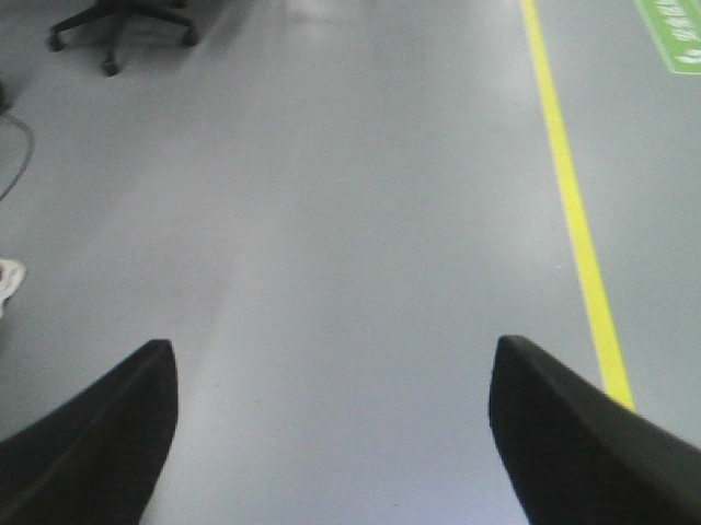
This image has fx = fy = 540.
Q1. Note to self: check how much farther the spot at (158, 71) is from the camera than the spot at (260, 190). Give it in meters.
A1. 0.47 meters.

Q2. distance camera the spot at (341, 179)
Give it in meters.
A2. 1.69 meters.

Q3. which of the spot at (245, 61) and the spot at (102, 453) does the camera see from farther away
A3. The spot at (245, 61).

